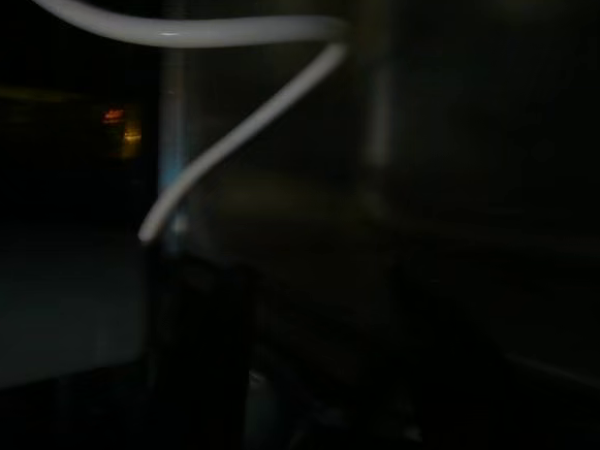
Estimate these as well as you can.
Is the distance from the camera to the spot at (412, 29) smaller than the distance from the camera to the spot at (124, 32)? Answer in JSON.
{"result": false}

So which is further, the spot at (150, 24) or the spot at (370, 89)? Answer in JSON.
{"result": "spot at (370, 89)"}

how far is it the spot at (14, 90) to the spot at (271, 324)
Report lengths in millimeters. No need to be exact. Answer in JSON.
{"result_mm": 270}

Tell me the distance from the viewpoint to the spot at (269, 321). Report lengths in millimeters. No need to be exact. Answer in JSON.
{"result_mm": 155}

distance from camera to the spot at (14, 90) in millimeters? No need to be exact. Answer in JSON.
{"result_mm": 293}

